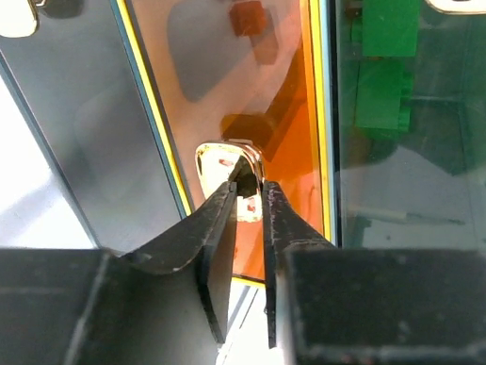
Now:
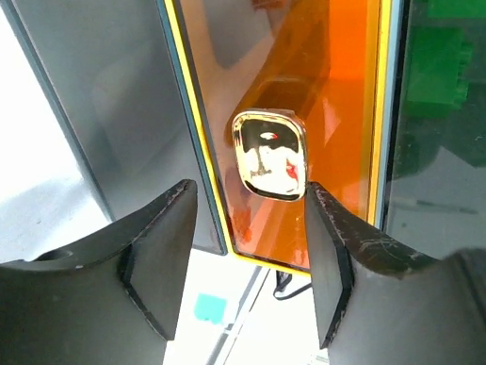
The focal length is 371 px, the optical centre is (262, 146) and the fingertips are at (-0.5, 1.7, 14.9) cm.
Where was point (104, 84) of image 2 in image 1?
[83, 119]
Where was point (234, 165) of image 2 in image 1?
[200, 190]
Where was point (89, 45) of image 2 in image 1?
[68, 85]
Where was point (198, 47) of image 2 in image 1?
[165, 86]
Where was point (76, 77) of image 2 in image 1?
[58, 114]
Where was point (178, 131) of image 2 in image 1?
[152, 160]
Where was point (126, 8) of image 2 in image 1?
[100, 53]
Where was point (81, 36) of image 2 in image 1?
[61, 77]
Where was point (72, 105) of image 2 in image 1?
[56, 139]
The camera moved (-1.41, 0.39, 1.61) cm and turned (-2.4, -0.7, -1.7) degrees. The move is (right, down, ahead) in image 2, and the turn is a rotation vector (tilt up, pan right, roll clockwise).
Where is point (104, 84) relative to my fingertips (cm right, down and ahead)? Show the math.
Same point in image 1: (83, 119)
Lens distortion: small
With the camera's turn undone = (83, 119) rotated by (2.4, 0.7, 1.7) degrees = (89, 98)
Shift in x = 89 − 104 = -15 px
Pixels from centre = 89 − 262 = -173 px
Depth = (focal length × move right − pixels from centre × move ahead) ÷ shift = (371 × (-1.41) − (-173) × 1.61) ÷ (-15) = (-523.11 − (-278.53)) ÷ (-15) = -244.58 ÷ (-15) = 16.3 cm
Right of the camera = (x − centre x) × depth ÷ focal length = (104 − 262) × 16.3 ÷ 371 = -6.9 cm
Down from the camera = (y − centre y) × depth ÷ focal length = (84 − 146) × 16.3 ÷ 371 = -2.7 cm
Offset = (right, down, depth) − fingertips = (-6.9, -2.7, 16.3) − (-0.5, 1.7, 14.9) = (-6.4, -4.4, 1.4) cm
If I closed now, would that point be between the fingertips? no
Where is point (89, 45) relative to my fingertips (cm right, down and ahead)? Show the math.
Same point in image 1: (68, 85)
Lens distortion: small
With the camera's turn undone = (68, 85) rotated by (2.4, 0.7, 1.7) degrees = (74, 64)
Shift in y = 64 − 45 = 19 px
Pixels from centre = 64 − 146 = -82 px
Depth = (focal length × move down − pixels from centre × move ahead) ÷ shift = (371 × 0.39 − (-82) × 1.61) ÷ 19 = (144.69 − (-132.02)) ÷ 19 = 276.71 ÷ 19 = 14.6 cm
Right of the camera = (x − centre x) × depth ÷ focal length = (89 − 262) × 14.6 ÷ 371 = -6.8 cm
Down from the camera = (y − centre y) × depth ÷ focal length = (45 − 146) × 14.6 ÷ 371 = -4.0 cm
Offset = (right, down, depth) − fingertips = (-6.8, -4.0, 14.6) − (-0.5, 1.7, 14.9) = (-6.3, -5.7, -0.3) cm
If I closed now, would that point be between the fingertips? no
